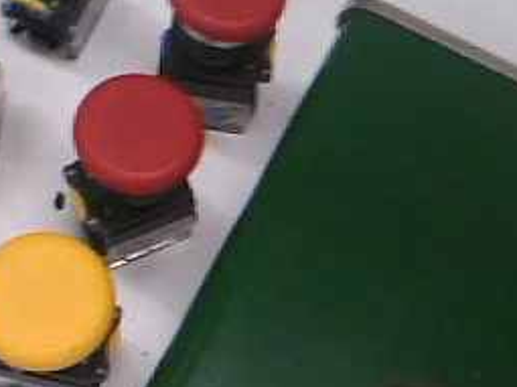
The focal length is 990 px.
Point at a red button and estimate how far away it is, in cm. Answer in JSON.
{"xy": [138, 132], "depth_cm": 28.4}
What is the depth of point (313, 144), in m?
0.296
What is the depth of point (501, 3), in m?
0.403
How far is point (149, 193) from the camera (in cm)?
28.4
